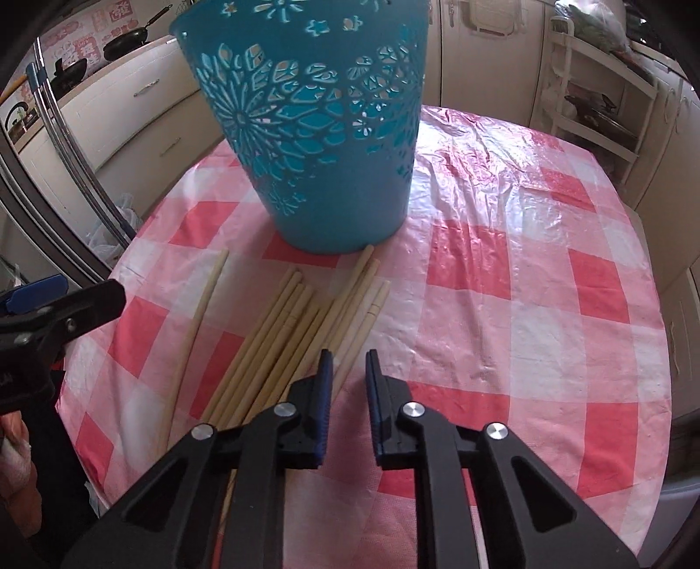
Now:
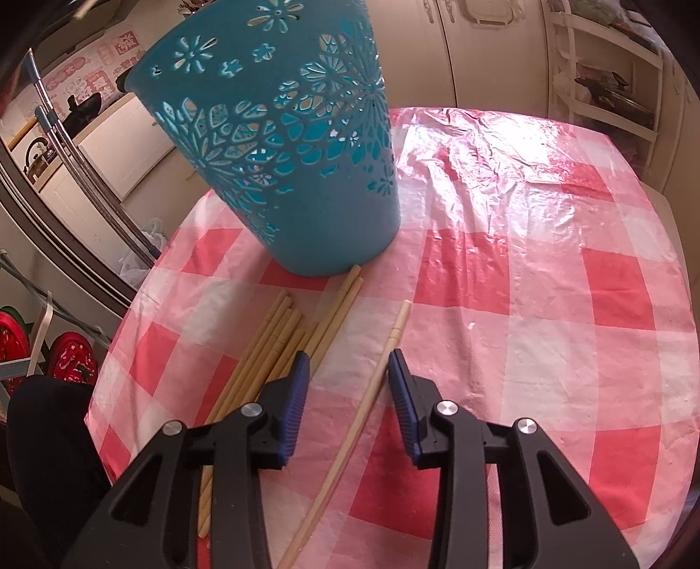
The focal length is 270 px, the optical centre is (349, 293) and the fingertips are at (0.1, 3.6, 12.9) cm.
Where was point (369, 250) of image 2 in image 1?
[382, 232]
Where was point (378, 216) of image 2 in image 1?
[396, 201]
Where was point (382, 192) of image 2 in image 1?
[405, 178]
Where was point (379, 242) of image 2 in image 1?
[392, 226]
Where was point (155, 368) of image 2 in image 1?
[140, 347]
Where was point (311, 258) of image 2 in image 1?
[327, 234]
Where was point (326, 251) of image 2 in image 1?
[347, 228]
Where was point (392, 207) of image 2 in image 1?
[405, 194]
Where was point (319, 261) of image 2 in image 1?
[335, 238]
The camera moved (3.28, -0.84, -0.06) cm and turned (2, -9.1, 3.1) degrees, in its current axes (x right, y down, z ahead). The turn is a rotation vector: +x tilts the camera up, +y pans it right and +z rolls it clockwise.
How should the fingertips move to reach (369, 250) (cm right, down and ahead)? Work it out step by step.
Match in image 1: (382, 232)
Lens distortion: small
With the camera's turn undone = (382, 232) rotated by (-2, 9.1, -3.1) degrees = (423, 237)
Parallax in x = 423 - 369 = 54 px
Pixels from centre = 423 - 349 = 74 px
Depth = (focal length × move right - pixels from centre × move ahead) / parallax = (270 × 3.28 - 74 × (-0.06)) / 54 = (885.6 - (-4.44)) / 54 = 890.04 / 54 = 16.5 cm
Right of the camera = (x - centre x) × depth / focal length = (369 - 349) × 16.5 / 270 = 1.2 cm
Down from the camera = (y - centre y) × depth / focal length = (250 - 293) × 16.5 / 270 = -2.6 cm
From the fingertips = (right, down, depth) - fingertips = (1.2, -2.6, 16.5) - (0.1, 3.6, 12.9) = (1.1, -6.2, 3.6) cm
Is that point where the fingertips would close? no
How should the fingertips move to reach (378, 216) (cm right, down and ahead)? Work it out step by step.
Match in image 1: (396, 201)
Lens distortion: small
With the camera's turn undone = (396, 201) rotated by (-2, 9.1, -3.1) degrees = (436, 204)
Parallax in x = 436 - 378 = 58 px
Pixels from centre = 436 - 349 = 87 px
Depth = (focal length × move right - pixels from centre × move ahead) / parallax = (270 × 3.28 - 87 × (-0.06)) / 58 = (885.6 - (-5.22)) / 58 = 890.82 / 58 = 15.4 cm
Right of the camera = (x - centre x) × depth / focal length = (378 - 349) × 15.4 / 270 = 1.7 cm
Down from the camera = (y - centre y) × depth / focal length = (216 - 293) × 15.4 / 270 = -4.4 cm
From the fingertips = (right, down, depth) - fingertips = (1.7, -4.4, 15.4) - (0.1, 3.6, 12.9) = (1.6, -8.0, 2.5) cm
Is that point where the fingertips would close? no
